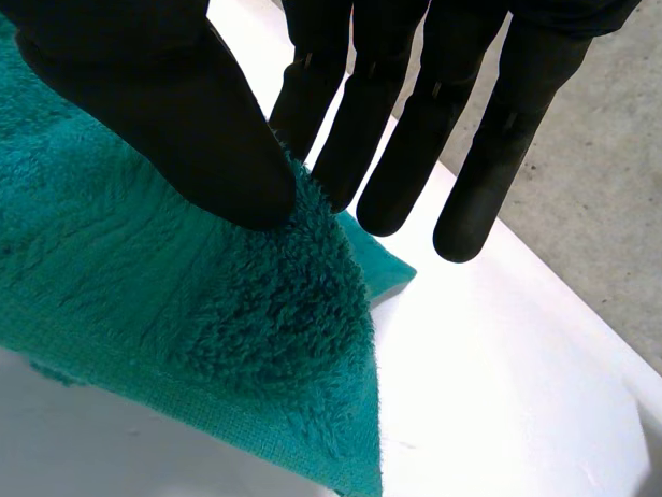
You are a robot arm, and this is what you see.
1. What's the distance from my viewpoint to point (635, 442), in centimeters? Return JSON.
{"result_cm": 31.6}
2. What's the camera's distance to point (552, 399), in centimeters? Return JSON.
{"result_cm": 28.4}
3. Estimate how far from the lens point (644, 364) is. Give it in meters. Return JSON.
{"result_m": 0.514}
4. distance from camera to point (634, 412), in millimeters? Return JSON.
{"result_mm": 359}
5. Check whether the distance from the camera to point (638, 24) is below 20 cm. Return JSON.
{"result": false}
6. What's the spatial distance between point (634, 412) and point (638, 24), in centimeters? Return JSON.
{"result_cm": 41.9}
